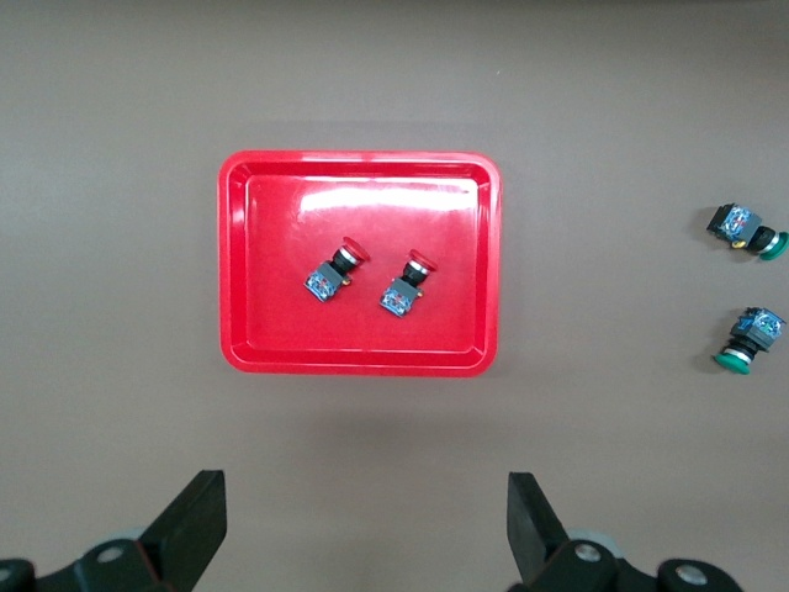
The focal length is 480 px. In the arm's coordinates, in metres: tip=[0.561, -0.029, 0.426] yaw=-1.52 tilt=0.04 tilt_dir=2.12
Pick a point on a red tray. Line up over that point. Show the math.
Red tray: at (361, 360)
Where the gripper would land: (402, 317)
Error right in the picture ≈ -0.051 m
Error up in the picture ≈ -0.053 m
Picture right, in the arm's axes = (cos(yaw), sin(yaw)) = (cos(-1.52), sin(-1.52)) = (0.051, -0.999)
Picture up, in the arm's axes = (-sin(yaw), cos(yaw)) = (0.999, 0.051)
Move = error right * picture right + error up * picture up = -0.051 * (0.051, -0.999) + (-0.053) * (0.999, 0.051) = (-0.056, 0.048) m
Target = tip + move = (0.561, -0.029) + (-0.056, 0.048) = (0.505, 0.019) m
Distance to move = sqrt((-0.056)^2 + 0.048^2) = 0.074 m
Lined up before the move (within 0.02 m)? 0.074 >= 0.02, so no
